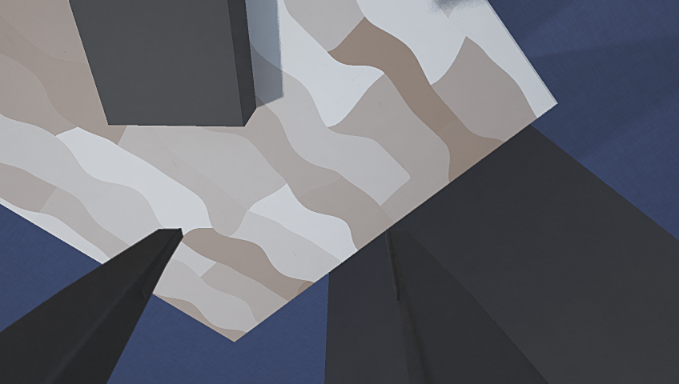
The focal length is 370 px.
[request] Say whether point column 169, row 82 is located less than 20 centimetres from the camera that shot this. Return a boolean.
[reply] False
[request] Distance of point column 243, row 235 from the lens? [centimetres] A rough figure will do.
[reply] 43 centimetres, roughly.
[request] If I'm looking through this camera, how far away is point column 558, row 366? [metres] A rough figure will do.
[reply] 0.38 metres or so.
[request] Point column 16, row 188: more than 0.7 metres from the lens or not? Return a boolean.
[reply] False
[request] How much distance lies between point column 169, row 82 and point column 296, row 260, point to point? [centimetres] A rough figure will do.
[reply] Just about 25 centimetres.
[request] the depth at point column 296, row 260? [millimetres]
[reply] About 451 millimetres.
